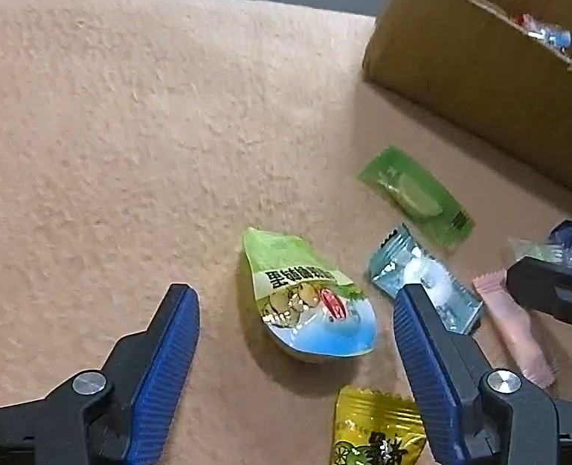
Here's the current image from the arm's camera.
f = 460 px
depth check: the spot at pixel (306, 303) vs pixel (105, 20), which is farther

pixel (105, 20)

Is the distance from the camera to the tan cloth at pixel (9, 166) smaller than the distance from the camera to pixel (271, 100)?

yes

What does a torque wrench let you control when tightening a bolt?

It lets you control how much twisting force is applied to the bolt.

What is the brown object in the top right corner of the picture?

A cardboard box

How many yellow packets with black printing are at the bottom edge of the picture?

One

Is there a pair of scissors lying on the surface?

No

